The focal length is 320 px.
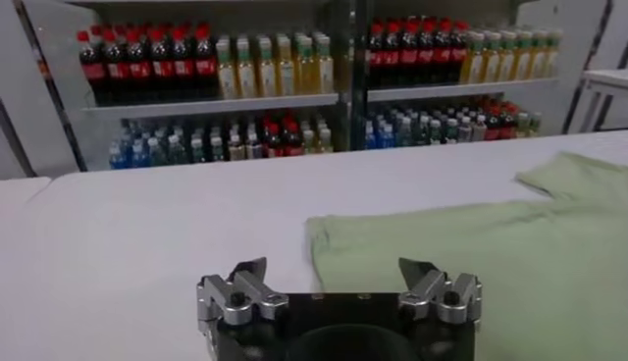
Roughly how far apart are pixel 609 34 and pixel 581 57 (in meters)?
1.21

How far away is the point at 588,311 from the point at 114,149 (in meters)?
1.37

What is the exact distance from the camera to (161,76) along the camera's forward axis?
1108 millimetres

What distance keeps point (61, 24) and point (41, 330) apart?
4.832 feet

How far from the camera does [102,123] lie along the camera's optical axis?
1289 mm

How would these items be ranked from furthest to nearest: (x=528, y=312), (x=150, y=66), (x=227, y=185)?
1. (x=150, y=66)
2. (x=227, y=185)
3. (x=528, y=312)

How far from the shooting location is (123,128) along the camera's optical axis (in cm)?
135.0

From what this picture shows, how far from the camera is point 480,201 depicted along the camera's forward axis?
440 millimetres

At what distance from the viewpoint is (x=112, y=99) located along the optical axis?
3.680 ft

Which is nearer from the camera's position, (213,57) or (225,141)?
(213,57)

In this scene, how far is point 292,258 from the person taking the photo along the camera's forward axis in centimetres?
34.5

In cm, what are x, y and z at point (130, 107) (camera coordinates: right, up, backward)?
(-63.4, 27.0, -110.8)

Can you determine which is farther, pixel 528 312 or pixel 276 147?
pixel 276 147

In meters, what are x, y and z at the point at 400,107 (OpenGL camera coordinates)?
(0.406, 0.366, -1.513)

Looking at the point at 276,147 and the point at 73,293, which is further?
the point at 276,147

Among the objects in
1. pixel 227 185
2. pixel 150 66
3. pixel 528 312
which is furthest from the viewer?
pixel 150 66

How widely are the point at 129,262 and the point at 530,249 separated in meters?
0.44

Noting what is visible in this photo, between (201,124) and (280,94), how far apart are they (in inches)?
16.06

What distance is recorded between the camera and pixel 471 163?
1.770 ft

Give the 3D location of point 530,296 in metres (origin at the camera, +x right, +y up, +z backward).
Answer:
(0.201, -0.103, -0.299)

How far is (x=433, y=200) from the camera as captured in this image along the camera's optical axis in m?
0.44

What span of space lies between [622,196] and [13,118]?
227.4 cm

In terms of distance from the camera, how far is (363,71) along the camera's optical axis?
3.700ft
